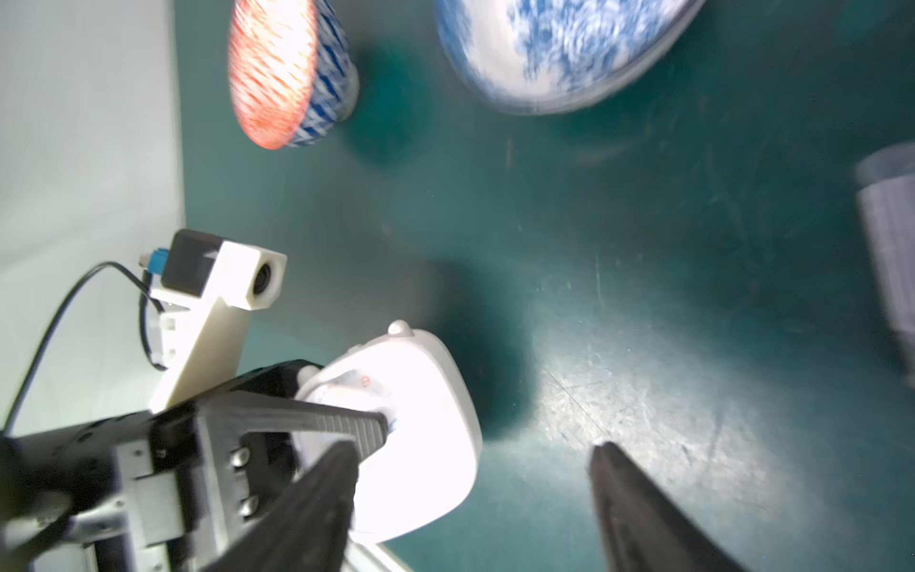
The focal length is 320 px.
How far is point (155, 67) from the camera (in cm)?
50.1
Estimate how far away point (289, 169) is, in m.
0.34
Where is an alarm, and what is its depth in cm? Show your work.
Position in the image: (426, 446)
Edges: (362, 344), (431, 521)
Size in pixels = sqrt((431 - 362)^2 + (521 - 344)^2) = 190 px
Physical size ≈ 9.0 cm
Distance = focal length * physical size / size in pixels = 320 * 9.0 / 190 = 15.2 cm
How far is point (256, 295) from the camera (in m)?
0.16
